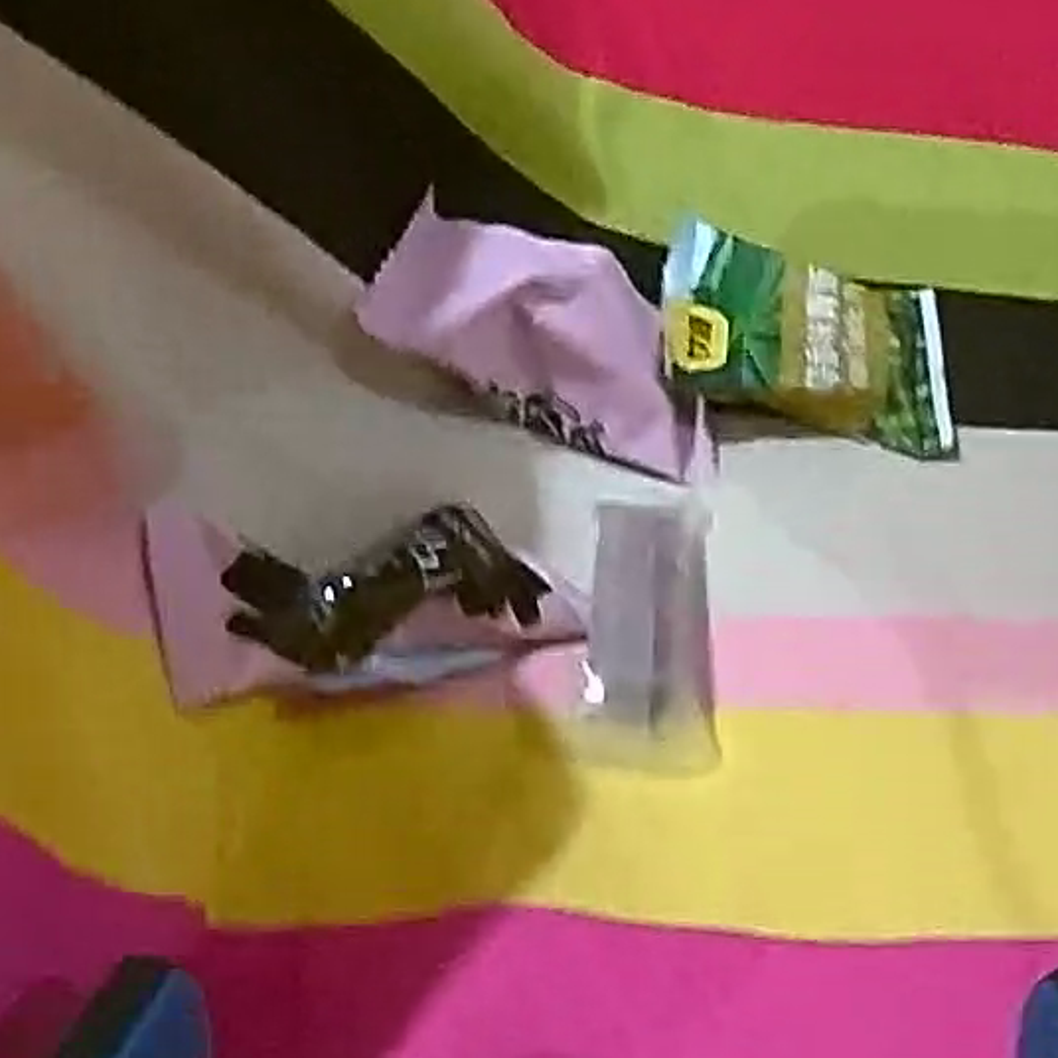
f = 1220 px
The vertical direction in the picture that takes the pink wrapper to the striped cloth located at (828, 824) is down.
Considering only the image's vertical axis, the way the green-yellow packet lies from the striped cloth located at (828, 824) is up.
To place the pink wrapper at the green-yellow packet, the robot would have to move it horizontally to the right in the image.
